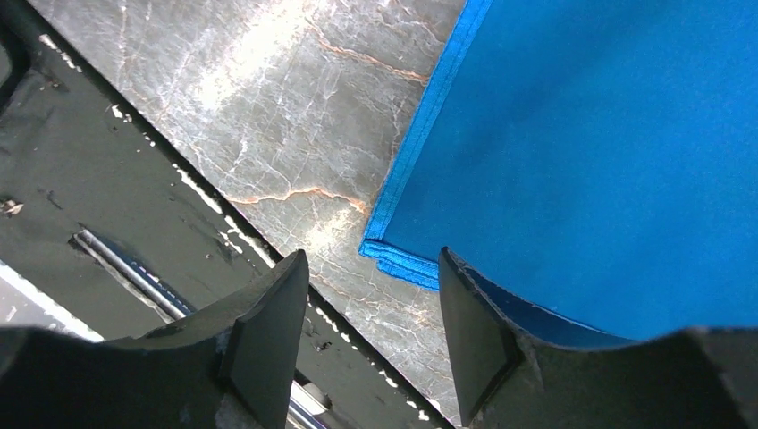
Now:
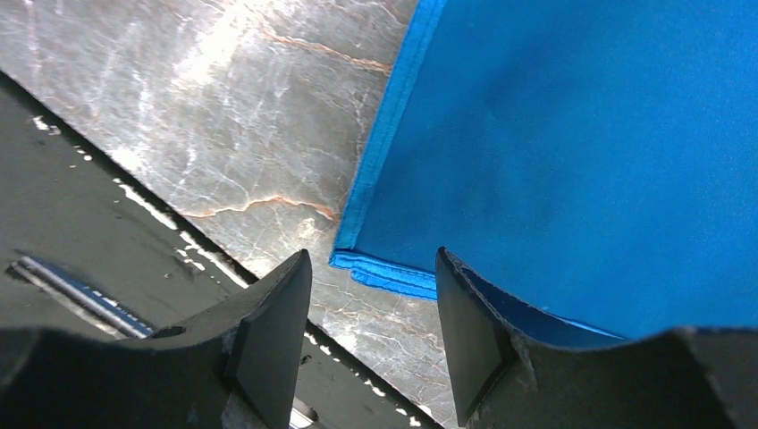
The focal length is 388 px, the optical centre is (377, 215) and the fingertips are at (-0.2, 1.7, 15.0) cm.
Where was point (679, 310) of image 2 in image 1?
[683, 314]
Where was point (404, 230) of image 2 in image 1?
[428, 225]
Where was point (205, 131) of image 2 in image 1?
[258, 126]
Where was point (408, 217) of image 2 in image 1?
[433, 213]
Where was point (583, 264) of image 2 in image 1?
[590, 267]
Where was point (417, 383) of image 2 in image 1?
[429, 377]
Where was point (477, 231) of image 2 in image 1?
[493, 230]
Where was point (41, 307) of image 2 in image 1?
[91, 279]
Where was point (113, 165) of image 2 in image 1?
[174, 152]
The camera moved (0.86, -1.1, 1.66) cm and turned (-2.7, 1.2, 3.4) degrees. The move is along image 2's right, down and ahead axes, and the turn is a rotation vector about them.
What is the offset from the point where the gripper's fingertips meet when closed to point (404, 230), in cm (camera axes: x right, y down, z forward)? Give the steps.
Same point in image 1: (428, 225)
Lens distortion: small
With the camera's turn undone = (428, 225) rotated by (2.7, -1.2, -3.4) degrees = (420, 204)
Disparity in y = 204 - 230 = -26 px
Pixels from centre = 204 - 215 = -11 px
Depth = (focal length · move down - pixels from centre · move ahead) / disparity = (388 · (-1.1) - (-11) · 1.66) / (-26) = (-426.8 - (-18.26)) / (-26) = -408.54 / (-26) = 15.7 cm
Right of the camera = (x - centre x) · depth / focal length = (404 - 377) · 15.7 / 388 = 1.1 cm
Down from the camera = (y - centre y) · depth / focal length = (230 - 215) · 15.7 / 388 = 0.6 cm
From the fingertips = (right, down, depth) - fingertips = (1.1, 0.6, 15.7) - (-0.2, 1.7, 15.0) = (1.3, -1.1, 0.7) cm
If I closed now, would that point be between the fingertips? maybe
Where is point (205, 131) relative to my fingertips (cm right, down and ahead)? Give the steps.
Same point in image 1: (258, 126)
Lens distortion: small
With the camera's turn undone = (258, 126) rotated by (2.7, -1.2, -3.4) degrees = (242, 113)
Disparity in x = 242 - 205 = 37 px
Pixels from centre = 242 - 377 = -135 px
Depth = (focal length · move right - pixels from centre · move ahead) / disparity = (388 · 0.86 - (-135) · 1.66) / 37 = (333.68 - (-224.1)) / 37 = 557.78 / 37 = 15.1 cm
Right of the camera = (x - centre x) · depth / focal length = (205 - 377) · 15.1 / 388 = -6.7 cm
Down from the camera = (y - centre y) · depth / focal length = (131 - 215) · 15.1 / 388 = -3.3 cm
From the fingertips = (right, down, depth) - fingertips = (-6.7, -3.3, 15.1) - (-0.2, 1.7, 15.0) = (-6.5, -5.0, 0.1) cm
If I closed now, would that point be between the fingertips? no
